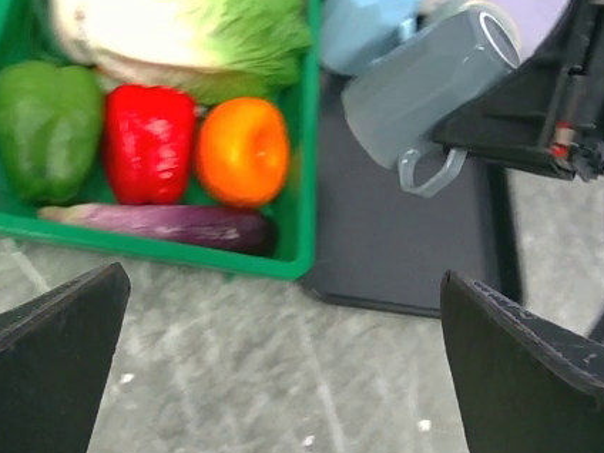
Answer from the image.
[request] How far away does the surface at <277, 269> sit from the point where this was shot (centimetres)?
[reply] I'd say 39.1 cm.
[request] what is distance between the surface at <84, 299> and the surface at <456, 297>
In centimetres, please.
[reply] My estimate is 8.6 cm.
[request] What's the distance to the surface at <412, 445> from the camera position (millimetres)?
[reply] Its depth is about 456 mm.
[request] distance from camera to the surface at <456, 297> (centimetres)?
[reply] It's about 13.4 cm away.
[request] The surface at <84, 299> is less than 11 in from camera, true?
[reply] yes
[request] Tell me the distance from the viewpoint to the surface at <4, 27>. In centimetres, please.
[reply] 37.6 cm.
